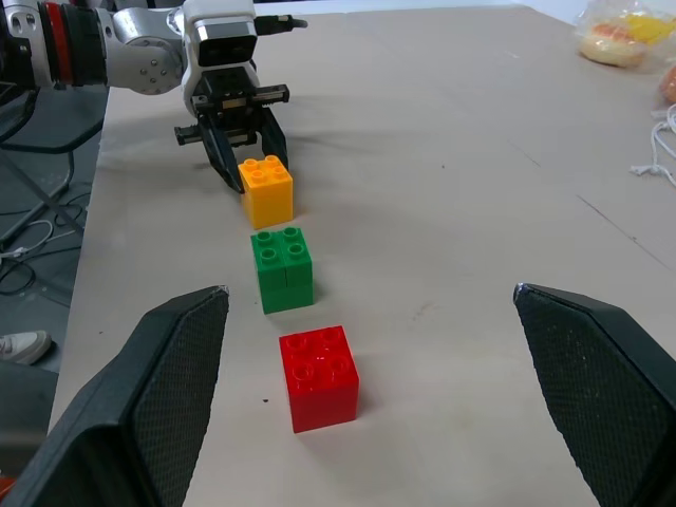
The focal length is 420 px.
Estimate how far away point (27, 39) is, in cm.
29.5
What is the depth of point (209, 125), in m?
0.323
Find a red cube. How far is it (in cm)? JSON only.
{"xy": [317, 376], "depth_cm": 17.8}
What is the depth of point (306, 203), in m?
0.328
